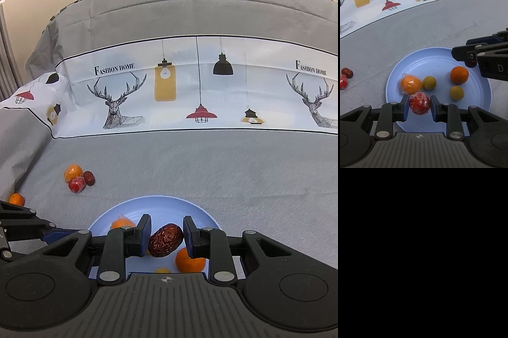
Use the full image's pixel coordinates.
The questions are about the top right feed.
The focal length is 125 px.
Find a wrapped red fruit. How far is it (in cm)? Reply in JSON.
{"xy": [419, 104], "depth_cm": 13.6}
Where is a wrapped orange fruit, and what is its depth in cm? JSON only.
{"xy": [410, 84], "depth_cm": 22.2}
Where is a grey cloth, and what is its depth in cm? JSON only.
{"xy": [407, 36], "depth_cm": 34.5}
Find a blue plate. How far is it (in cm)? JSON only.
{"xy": [482, 103], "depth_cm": 21.4}
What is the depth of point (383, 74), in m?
0.273
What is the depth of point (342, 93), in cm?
24.2
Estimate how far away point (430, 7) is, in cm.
44.4
